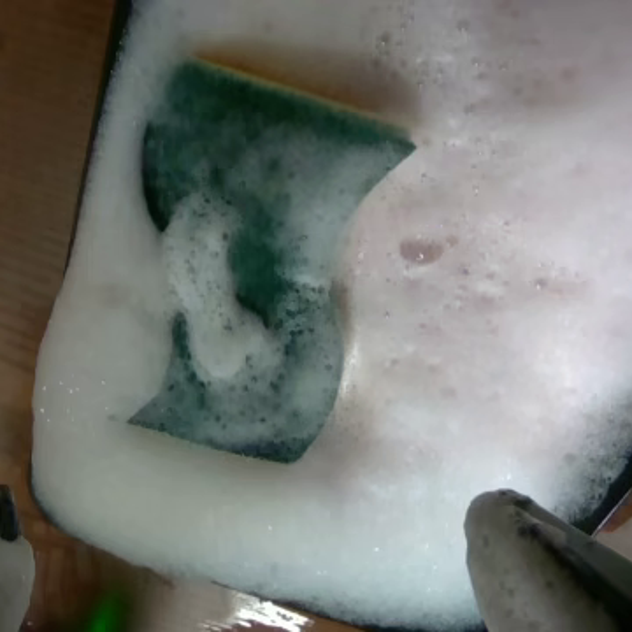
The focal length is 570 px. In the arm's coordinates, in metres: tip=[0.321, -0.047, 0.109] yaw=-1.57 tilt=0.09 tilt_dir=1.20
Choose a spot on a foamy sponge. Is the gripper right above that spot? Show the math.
Foamy sponge: pixel (267, 158)
Going straight down, the gripper lands at: (271, 317)
Offset right in the image ~ -0.003 m
Offset up in the image ~ 0.046 m
Image right, in the arm's axes = (cos(yaw), sin(yaw)) = (cos(-1.57), sin(-1.57)) = (0.001, -1.000)
Image up, in the arm's axes = (-sin(yaw), cos(yaw)) = (1.000, 0.001)
Move = offset right * image right + offset up * image up = -0.003 * (0.001, -1.000) + 0.046 * (1.000, 0.001) = (0.046, 0.003) m
Goal = tip + move = (0.321, -0.047) + (0.046, 0.003) = (0.367, -0.044) m
Length of the move = sqrt(0.046**2 + 0.003**2) = 0.046 m
Lined up (within 0.02 m)? 0.046 >= 0.02, so no
